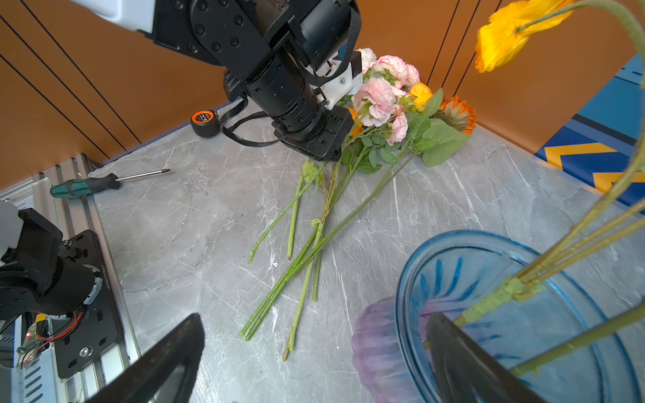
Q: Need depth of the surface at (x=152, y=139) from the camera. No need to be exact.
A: 23 in
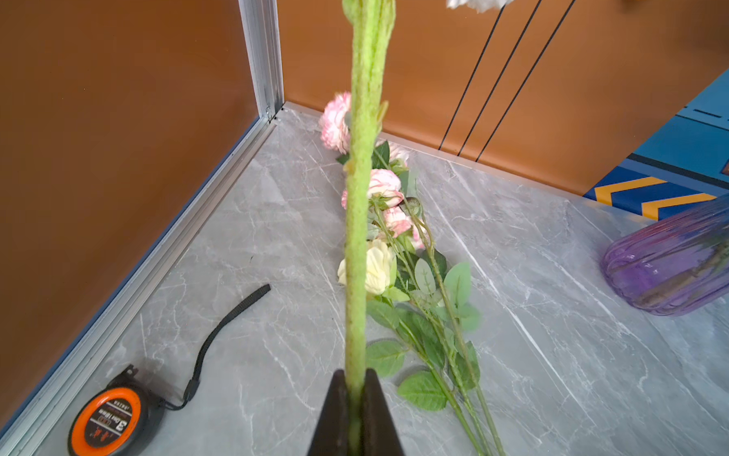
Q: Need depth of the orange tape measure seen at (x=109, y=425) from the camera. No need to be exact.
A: 8 in
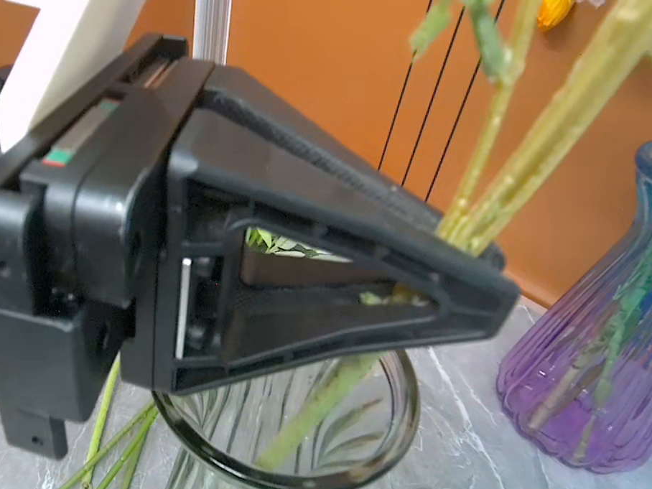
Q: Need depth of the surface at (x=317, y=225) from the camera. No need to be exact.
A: 4 in
